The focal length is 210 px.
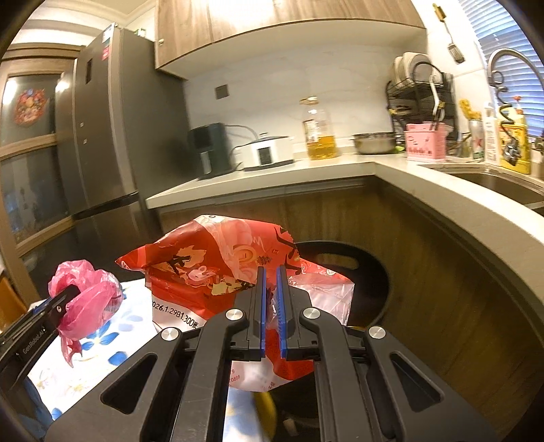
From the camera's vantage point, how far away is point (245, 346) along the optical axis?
6.4 centimetres

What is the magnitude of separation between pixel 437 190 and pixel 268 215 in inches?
24.31

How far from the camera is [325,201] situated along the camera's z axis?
760mm

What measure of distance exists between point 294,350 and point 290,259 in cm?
7.1

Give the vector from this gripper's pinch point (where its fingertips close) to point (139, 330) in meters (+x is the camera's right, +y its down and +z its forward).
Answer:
(-0.241, 0.161, 0.163)

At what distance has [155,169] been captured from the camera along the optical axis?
94.1 cm

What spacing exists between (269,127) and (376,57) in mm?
886

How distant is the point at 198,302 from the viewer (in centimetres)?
11.0

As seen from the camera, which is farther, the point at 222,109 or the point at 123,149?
the point at 222,109

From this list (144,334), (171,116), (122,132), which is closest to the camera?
(144,334)

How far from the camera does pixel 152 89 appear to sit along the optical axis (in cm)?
84.9

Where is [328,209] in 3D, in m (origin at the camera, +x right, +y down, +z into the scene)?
(0.216, -0.050, 0.768)

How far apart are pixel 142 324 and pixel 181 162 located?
1071 mm

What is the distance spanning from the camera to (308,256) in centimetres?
37.4

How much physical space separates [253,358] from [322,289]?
7.3 cm

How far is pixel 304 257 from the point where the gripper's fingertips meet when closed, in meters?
0.255

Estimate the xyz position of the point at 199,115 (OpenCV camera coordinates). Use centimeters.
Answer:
(-48.7, -73.0, 123.8)

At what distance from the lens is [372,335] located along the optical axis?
6.1cm

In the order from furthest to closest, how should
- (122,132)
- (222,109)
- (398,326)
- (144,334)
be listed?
1. (222,109)
2. (122,132)
3. (398,326)
4. (144,334)

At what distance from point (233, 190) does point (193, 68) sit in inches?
37.36

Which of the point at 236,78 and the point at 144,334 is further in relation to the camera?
the point at 236,78

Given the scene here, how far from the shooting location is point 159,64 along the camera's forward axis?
815 mm

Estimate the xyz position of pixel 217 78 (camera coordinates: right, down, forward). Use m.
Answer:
(-0.356, -0.964, 1.129)

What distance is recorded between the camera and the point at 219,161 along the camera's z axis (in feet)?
3.610

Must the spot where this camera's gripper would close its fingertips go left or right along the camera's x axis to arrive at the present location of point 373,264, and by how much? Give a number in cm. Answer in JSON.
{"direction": "right", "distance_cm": 15.1}

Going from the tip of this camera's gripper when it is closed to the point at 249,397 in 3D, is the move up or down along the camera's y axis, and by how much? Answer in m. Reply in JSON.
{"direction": "down", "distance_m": 0.187}

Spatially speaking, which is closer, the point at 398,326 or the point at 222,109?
the point at 398,326
